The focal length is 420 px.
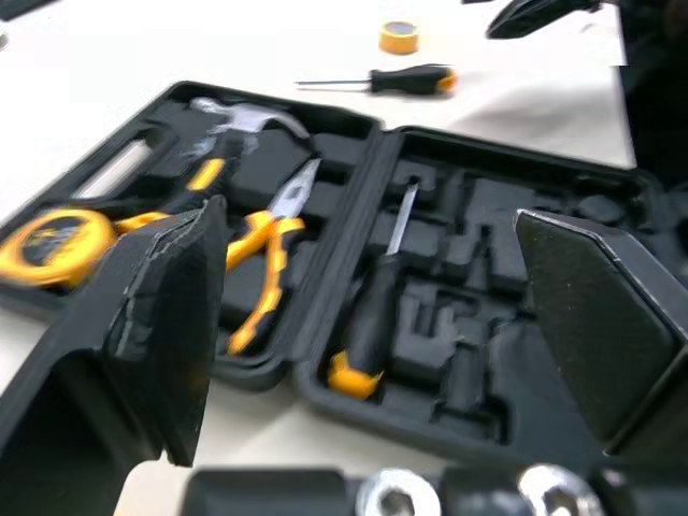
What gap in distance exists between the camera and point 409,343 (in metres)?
0.21

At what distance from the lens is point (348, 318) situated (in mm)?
225

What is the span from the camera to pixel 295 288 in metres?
0.23

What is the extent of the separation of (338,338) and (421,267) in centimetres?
7.0

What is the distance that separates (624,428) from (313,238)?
21.2 cm

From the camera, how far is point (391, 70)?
1.484 ft

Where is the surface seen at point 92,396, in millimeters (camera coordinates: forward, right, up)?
(56, -33, -19)

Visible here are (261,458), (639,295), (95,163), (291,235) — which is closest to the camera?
(639,295)

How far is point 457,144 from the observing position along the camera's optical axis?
317mm

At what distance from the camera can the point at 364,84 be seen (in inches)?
17.06

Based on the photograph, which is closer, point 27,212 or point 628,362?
point 628,362

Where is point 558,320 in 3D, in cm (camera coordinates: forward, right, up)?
(8.1, 4.2, -1.3)

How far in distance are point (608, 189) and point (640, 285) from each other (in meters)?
0.29

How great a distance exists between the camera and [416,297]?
247 mm

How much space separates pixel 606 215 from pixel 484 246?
3.79 inches

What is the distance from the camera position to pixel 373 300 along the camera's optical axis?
226mm

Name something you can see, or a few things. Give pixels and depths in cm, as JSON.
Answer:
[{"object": "case", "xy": [463, 323], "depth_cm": 23.5}]

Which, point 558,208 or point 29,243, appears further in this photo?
point 558,208
